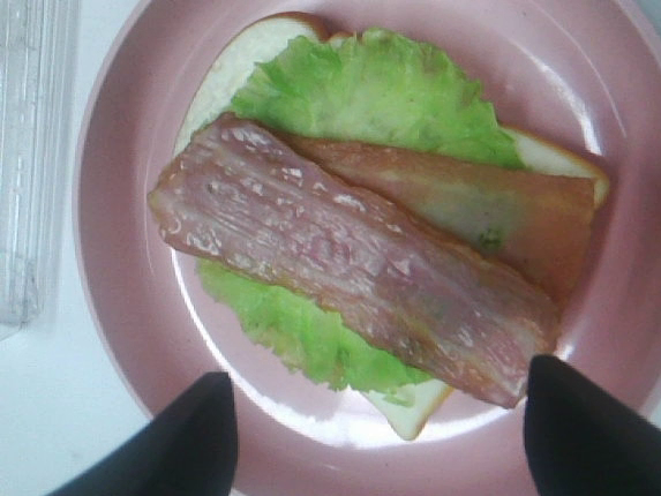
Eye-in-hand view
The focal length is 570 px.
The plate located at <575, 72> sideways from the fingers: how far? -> 63 millimeters right.
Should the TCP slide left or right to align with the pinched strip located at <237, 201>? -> Left.
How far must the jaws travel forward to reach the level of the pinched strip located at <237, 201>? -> About 83 millimeters.
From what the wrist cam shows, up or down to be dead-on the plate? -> Up.
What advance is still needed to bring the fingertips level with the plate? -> About 81 millimeters.
